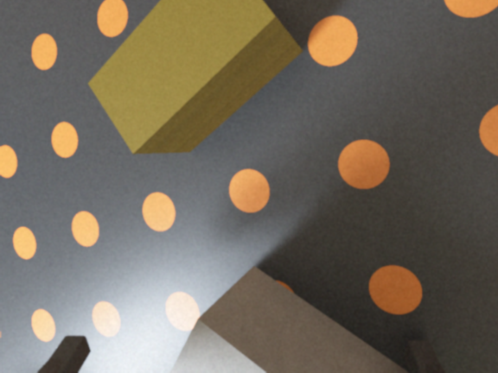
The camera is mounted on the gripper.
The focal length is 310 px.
> Does the block @ (193, 60) lie left or right of the jaws?
(A) left (B) right
A
> Does point (165, 274) lie left or right of the jaws?
(A) left (B) right
A
> Does point (323, 159) lie left or right of the jaws?
(A) right (B) left
A
> Does point (371, 291) lie left or right of the jaws?
(A) right (B) left
A
> fingertips to the block @ (193, 60), forward component along the approach axis only?
(A) 2 cm (B) 4 cm
A
